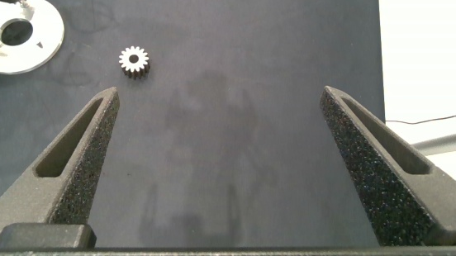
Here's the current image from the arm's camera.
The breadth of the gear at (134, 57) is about 4.0 cm.
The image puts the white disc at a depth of 39.4 cm.
